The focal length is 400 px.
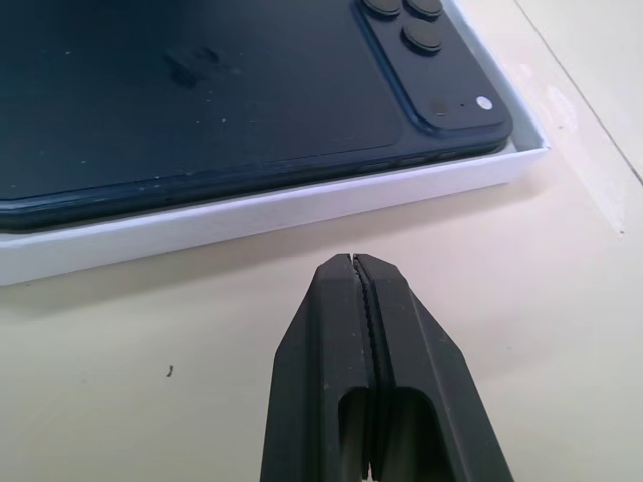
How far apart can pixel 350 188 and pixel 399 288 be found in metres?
0.056

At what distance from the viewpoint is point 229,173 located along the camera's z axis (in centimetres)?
11.2

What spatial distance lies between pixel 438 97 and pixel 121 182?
4.45 inches

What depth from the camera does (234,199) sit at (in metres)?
0.114

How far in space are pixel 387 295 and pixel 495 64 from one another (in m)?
0.142

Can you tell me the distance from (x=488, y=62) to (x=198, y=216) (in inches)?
5.47

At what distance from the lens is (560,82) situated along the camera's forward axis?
8.61 inches

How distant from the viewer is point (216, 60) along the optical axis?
0.129 metres

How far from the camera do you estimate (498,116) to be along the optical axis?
0.153 m

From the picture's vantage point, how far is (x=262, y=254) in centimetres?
13.2

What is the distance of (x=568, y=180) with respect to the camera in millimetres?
190

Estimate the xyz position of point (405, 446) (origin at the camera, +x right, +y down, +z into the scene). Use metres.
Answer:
(0.014, 0.032, 0.061)

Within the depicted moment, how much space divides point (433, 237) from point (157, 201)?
10.1 cm

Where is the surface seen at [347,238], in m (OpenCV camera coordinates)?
(0.011, -0.001, 0.141)

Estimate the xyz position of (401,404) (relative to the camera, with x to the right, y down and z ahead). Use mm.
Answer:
(13, 25, 59)

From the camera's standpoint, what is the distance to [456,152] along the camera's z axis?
0.144 metres

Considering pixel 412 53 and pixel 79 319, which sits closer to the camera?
pixel 79 319

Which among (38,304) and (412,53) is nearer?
(38,304)

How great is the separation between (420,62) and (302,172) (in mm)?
75

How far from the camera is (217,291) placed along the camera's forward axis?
0.406 ft

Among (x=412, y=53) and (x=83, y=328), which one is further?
(x=412, y=53)
